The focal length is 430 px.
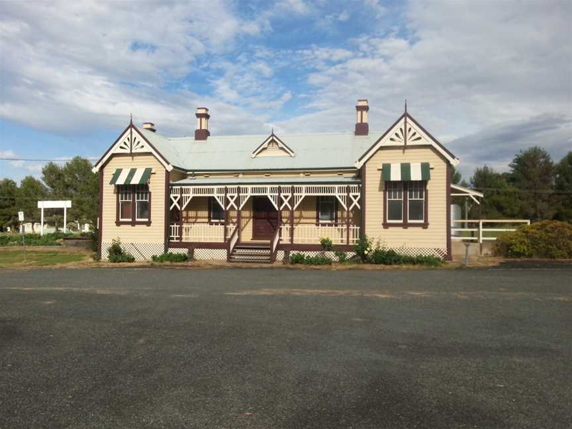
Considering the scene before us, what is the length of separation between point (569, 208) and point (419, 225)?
48.2m

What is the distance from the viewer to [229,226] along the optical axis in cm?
2102

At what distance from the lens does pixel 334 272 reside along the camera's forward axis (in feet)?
52.3

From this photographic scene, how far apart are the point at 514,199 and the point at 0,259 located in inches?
2394

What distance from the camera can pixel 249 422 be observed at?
4039mm

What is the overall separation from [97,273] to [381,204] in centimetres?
1200

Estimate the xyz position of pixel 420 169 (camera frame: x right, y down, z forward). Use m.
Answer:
(5.70, -1.93, 18.08)

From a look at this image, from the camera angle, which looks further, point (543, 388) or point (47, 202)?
point (47, 202)

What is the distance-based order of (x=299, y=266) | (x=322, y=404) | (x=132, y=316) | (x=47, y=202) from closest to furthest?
(x=322, y=404) < (x=132, y=316) < (x=299, y=266) < (x=47, y=202)

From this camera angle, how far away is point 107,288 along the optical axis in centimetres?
1205

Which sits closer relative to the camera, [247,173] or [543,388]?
[543,388]

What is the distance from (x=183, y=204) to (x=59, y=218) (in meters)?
44.2

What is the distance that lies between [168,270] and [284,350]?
1207 cm

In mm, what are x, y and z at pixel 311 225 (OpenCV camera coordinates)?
(1219, 523, 20344)

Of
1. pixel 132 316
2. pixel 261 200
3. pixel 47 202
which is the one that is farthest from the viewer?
pixel 47 202

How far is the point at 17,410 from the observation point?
4344 millimetres

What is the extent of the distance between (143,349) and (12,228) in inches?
2615

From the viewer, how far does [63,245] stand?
27938 mm

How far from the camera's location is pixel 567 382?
16.2 ft

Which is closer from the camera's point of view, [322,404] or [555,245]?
[322,404]

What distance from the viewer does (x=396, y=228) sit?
1858cm

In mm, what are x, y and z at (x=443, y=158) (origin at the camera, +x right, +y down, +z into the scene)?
(6776, -2411, 18328)

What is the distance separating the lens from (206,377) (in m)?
5.18
